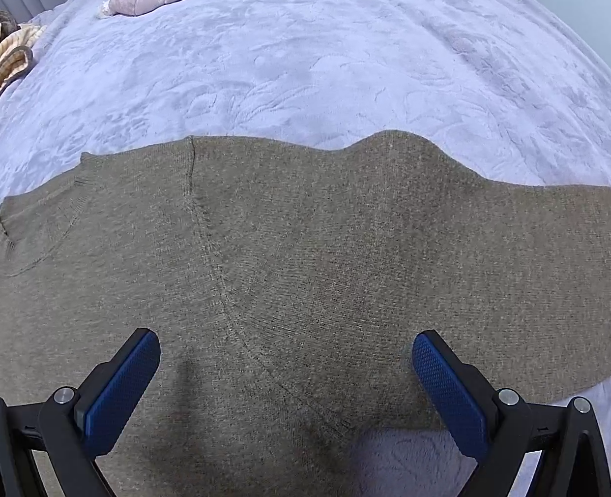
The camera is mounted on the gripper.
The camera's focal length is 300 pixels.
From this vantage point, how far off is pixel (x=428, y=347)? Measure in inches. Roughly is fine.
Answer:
4 in.
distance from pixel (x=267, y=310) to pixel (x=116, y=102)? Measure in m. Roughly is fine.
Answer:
0.25 m.
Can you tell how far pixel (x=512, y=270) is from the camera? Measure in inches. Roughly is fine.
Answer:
5 in.
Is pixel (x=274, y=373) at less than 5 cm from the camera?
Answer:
Nope.
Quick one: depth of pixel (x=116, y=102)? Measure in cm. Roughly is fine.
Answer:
23 cm.
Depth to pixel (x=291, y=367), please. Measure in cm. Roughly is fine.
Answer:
12 cm.
